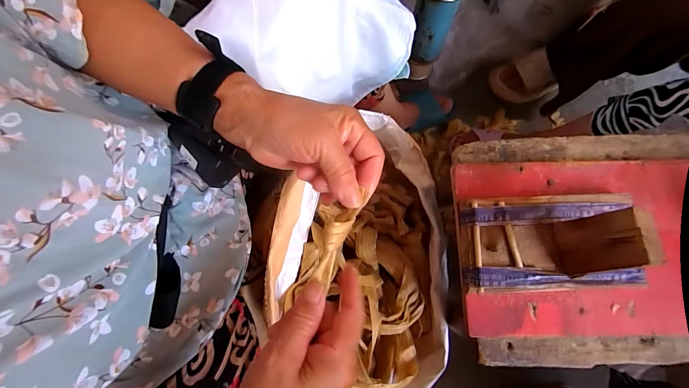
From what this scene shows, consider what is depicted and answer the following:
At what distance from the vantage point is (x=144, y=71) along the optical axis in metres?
0.253

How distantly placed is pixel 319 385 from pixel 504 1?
0.877m

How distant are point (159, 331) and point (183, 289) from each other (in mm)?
44

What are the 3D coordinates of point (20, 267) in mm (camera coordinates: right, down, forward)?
(-191, 43, 191)

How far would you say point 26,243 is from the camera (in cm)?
19.1

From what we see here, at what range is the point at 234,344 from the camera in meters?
0.391

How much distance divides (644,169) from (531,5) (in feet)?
1.791

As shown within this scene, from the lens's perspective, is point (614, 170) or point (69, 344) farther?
point (614, 170)

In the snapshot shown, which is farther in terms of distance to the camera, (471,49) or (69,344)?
(471,49)

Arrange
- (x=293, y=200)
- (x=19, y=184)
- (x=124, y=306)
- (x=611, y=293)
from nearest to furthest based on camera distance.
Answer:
(x=19, y=184) < (x=124, y=306) < (x=611, y=293) < (x=293, y=200)

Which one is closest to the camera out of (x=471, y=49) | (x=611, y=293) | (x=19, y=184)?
(x=19, y=184)

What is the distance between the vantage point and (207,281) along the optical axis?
1.096 ft

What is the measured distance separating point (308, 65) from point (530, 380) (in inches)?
30.15

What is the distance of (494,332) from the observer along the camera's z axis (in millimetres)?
301

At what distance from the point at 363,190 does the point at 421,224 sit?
25.3 centimetres

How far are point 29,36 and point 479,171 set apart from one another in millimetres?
381

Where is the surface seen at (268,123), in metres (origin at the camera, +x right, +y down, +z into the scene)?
(-0.056, -0.052, 0.237)

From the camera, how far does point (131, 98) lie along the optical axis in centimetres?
32.0

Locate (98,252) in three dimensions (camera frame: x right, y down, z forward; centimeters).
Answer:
(-17.9, 4.3, 23.5)

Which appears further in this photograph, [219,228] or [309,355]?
[219,228]

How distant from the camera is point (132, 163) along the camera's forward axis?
26.1 cm

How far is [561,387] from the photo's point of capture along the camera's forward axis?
0.651m

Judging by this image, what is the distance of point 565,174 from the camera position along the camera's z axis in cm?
33.1
